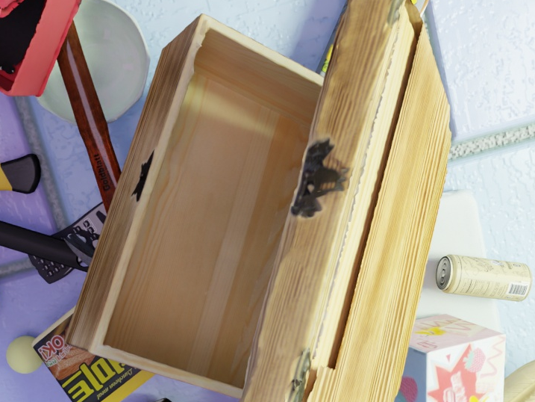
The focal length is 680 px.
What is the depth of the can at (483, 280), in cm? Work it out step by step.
Endpoints: (435, 272), (531, 283)
Real size ≈ 9.4 cm
Apparent size = √((531 − 435)² + (283 − 272)²) = 97 px
Distance = focal length × real size / apparent size = 680 × 9.4 / 97 = 65.9 cm
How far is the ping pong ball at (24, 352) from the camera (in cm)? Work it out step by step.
Endpoints: (24, 335), (24, 374)
Real size ≈ 4.1 cm
Apparent size = 374 − 335 = 39 px
Distance = focal length × real size / apparent size = 680 × 4.1 / 39 = 71.5 cm
